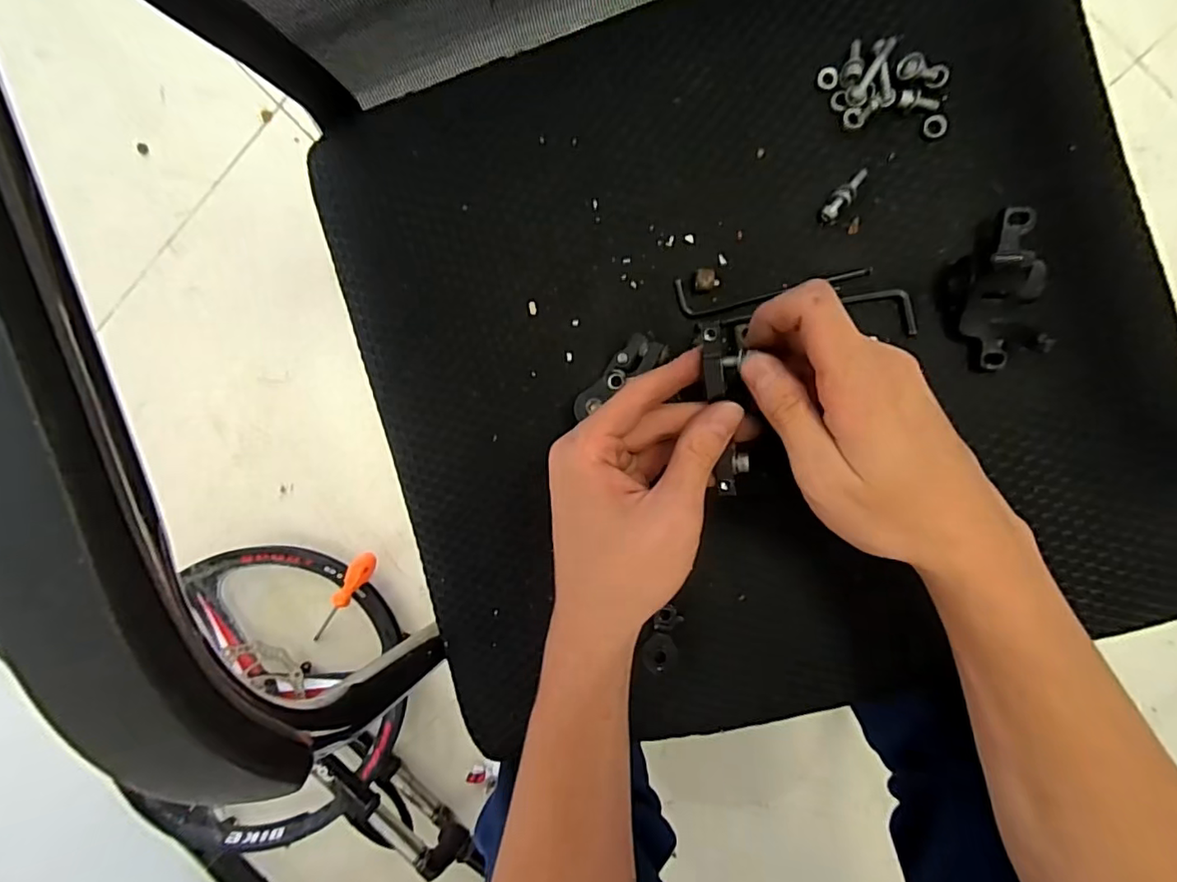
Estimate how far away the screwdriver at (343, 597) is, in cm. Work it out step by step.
Edge pixels: (363, 552), (319, 640)
True span across the line of sight ≈ 15.0 cm
Span in pixels = √((363 − 319)² + (640 − 552)²) = 98 px
Focal length ≈ 560 px
Depth = focal length × true span ÷ span in pixels = 560 × 15.0 ÷ 98 = 85.7 cm
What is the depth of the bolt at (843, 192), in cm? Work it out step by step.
Edge pixels: (868, 169), (819, 221)
True span across the line of sight ≈ 4.1 cm
Span in pixels = √((868 − 819)² + (221 − 169)²) = 71 px
Depth = focal length × true span ÷ span in pixels = 560 × 4.1 ÷ 71 = 32.3 cm
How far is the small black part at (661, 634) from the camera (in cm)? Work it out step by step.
Edge pixels: (676, 608), (650, 671)
True span across the line of sight ≈ 4.2 cm
Span in pixels = √((676 − 650)² + (671 − 608)²) = 68 px
Depth = focal length × true span ÷ span in pixels = 560 × 4.2 ÷ 68 = 34.6 cm
